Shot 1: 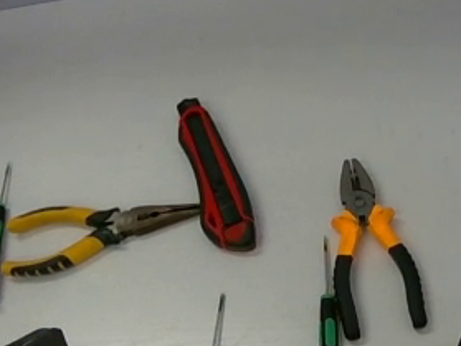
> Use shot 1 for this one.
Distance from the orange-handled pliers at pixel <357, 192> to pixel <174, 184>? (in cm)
15.1
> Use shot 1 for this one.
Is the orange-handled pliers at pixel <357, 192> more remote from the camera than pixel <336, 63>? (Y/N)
N
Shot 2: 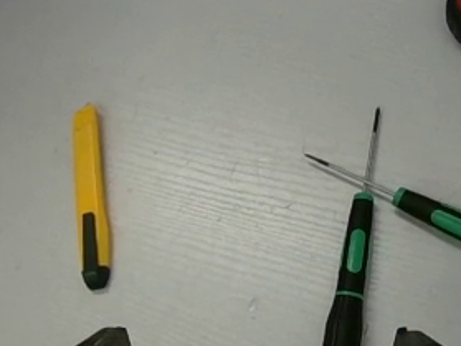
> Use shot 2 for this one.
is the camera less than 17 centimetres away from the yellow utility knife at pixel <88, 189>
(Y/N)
N
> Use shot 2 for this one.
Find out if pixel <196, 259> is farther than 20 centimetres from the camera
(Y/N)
Y
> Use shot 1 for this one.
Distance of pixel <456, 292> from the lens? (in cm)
41.5
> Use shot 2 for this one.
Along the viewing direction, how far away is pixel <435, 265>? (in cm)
28.5
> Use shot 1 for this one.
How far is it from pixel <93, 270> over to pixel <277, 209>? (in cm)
14.9
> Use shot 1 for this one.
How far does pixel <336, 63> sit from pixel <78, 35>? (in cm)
27.1
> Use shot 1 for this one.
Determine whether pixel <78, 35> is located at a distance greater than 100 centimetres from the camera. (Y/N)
N
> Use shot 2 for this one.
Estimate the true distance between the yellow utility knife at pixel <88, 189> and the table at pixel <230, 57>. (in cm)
10.3
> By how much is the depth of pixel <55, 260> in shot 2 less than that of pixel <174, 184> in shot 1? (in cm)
19.7
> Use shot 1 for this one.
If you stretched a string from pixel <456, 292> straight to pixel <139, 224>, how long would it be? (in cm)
23.9
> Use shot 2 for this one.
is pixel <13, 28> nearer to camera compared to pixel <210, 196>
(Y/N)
N
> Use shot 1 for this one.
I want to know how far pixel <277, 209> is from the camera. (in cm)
49.1
